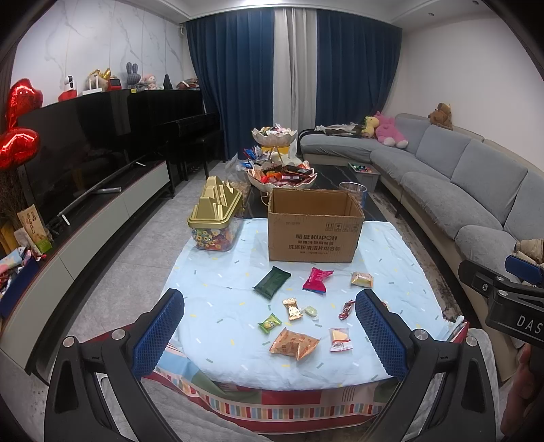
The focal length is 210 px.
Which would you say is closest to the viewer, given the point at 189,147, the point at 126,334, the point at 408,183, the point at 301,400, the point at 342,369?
the point at 126,334

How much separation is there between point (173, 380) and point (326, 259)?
46.0 centimetres

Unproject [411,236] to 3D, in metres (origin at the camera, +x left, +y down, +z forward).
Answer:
(-1.041, 0.037, 1.283)

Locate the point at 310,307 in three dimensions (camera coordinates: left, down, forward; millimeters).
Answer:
(-90, 164, 426)

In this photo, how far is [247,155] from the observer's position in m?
1.160

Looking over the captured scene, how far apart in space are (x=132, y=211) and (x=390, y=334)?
161.4 cm

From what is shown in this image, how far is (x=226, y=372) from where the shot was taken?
12.31 inches

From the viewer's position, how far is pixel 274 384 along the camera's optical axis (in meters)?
0.295

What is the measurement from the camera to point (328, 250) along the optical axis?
52.3cm

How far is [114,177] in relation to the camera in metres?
1.346

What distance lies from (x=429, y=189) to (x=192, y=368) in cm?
142.4

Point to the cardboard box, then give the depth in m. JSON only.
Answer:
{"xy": [315, 224], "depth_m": 0.480}

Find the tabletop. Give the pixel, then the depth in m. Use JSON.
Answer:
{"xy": [218, 292], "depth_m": 0.473}

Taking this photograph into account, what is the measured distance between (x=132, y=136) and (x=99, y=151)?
17.48 inches

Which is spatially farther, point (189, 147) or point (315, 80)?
point (315, 80)

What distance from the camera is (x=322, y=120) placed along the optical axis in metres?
2.512

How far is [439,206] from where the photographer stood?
88.4 centimetres

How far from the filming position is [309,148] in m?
2.012
